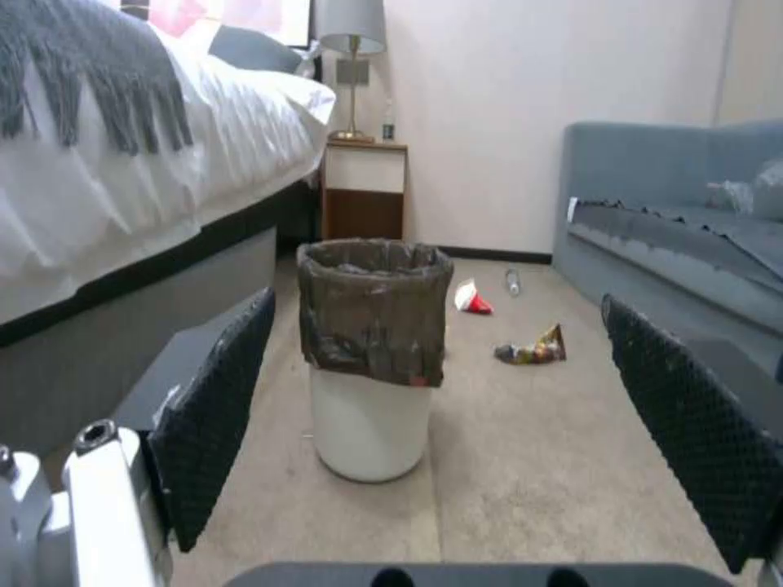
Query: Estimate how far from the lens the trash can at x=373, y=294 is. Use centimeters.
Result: 53.1 cm
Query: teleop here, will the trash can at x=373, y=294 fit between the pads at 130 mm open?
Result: no
